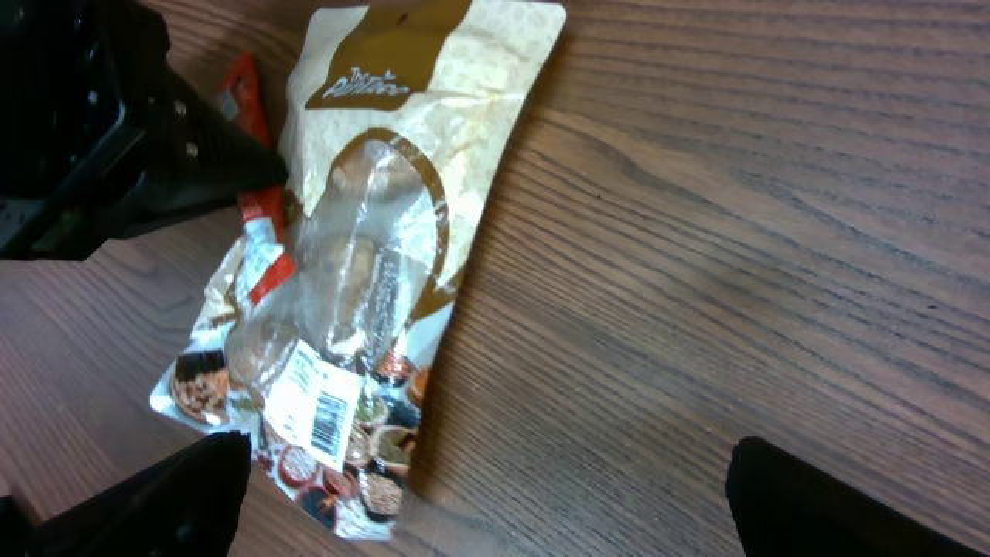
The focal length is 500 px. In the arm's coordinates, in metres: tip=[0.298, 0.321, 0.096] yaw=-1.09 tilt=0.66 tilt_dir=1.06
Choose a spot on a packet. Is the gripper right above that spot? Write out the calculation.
Packet: at (410, 82)
Where the gripper would land: (599, 396)
Offset right in the image ≈ -0.072 m
Offset up in the image ≈ 0.128 m
Image right, in the arm's axes = (cos(yaw), sin(yaw)) = (cos(-1.09), sin(-1.09)) = (0.462, -0.887)
Image up, in the arm's axes = (-sin(yaw), cos(yaw)) = (0.887, 0.462)
Move = offset right * image right + offset up * image up = -0.072 * (0.462, -0.887) + 0.128 * (0.887, 0.462) = (0.080, 0.123) m
Target = tip + move = (0.298, 0.321) + (0.080, 0.123) = (0.378, 0.444) m
Length of the move = sqrt(0.080^2 + 0.123^2) = 0.147 m
Lined up (within 0.02 m)? 0.147 >= 0.02, so no
